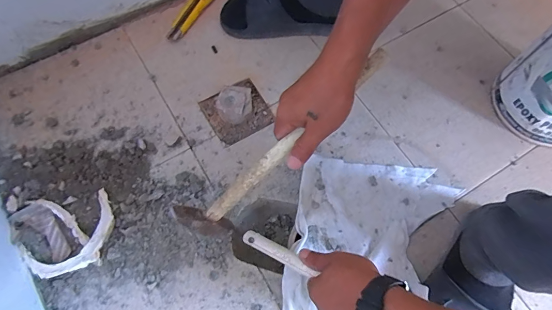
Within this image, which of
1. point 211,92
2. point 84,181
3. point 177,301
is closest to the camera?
point 177,301

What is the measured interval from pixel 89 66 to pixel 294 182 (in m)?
0.449

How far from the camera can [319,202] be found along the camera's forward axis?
0.547 m

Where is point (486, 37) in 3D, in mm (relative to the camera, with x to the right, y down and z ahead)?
(412, -231, 683)

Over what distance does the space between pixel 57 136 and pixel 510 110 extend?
0.769m

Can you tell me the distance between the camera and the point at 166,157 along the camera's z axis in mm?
582

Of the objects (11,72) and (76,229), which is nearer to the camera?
(76,229)

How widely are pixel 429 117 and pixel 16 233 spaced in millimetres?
684

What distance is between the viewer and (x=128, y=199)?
21.47 inches

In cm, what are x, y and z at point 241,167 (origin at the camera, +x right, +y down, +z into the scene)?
(-5.7, 2.0, 57.5)

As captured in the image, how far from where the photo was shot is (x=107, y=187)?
55.1 centimetres

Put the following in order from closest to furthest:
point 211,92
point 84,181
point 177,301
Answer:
point 177,301, point 84,181, point 211,92

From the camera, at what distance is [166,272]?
0.508 meters

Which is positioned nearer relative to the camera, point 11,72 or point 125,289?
point 125,289

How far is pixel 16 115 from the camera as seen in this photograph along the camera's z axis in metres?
0.618

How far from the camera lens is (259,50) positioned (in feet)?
2.172

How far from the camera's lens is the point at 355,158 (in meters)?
0.578

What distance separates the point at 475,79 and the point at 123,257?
2.203 feet

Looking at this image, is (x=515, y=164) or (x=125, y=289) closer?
(x=125, y=289)

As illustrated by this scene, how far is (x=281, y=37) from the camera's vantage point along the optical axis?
2.175 feet

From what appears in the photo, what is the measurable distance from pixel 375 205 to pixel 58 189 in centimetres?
50.0

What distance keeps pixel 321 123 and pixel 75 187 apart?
0.413 metres

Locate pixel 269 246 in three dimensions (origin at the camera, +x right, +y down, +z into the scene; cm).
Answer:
(-1.0, 13.2, 50.4)
